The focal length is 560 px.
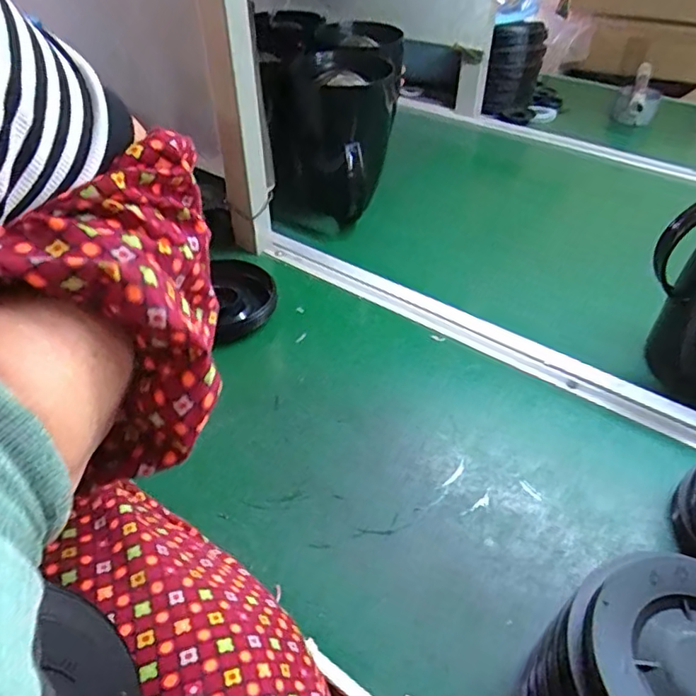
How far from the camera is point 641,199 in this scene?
3.182ft

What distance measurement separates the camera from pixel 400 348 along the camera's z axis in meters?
0.587

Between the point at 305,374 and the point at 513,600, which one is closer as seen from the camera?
the point at 513,600

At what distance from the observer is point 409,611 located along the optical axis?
38.9 cm

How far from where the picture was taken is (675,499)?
45.7 centimetres

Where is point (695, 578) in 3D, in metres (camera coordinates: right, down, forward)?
(0.184, 0.122, 0.298)

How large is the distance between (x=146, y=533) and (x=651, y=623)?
265mm

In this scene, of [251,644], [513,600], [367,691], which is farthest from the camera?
[513,600]

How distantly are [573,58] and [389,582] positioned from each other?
68.53 inches

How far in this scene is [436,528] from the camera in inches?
17.21

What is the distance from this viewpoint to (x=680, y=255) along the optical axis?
49.0 cm

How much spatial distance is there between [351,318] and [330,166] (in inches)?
10.25

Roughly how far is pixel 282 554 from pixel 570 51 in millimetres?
1744

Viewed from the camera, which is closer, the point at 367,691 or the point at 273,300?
the point at 367,691

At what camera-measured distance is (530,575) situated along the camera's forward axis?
405 mm

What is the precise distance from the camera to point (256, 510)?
446 millimetres

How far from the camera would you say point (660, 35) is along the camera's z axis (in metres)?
1.515

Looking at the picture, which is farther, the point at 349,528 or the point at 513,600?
the point at 349,528

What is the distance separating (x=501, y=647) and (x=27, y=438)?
334mm

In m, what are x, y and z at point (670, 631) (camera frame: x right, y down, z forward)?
(0.161, 0.142, 0.281)

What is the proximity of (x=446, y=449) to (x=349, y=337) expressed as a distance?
0.551 feet

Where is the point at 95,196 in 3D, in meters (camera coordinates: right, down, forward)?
(-0.111, -0.067, 0.248)

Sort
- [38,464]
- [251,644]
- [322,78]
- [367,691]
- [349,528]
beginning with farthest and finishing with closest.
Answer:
[322,78] > [349,528] > [367,691] > [251,644] > [38,464]
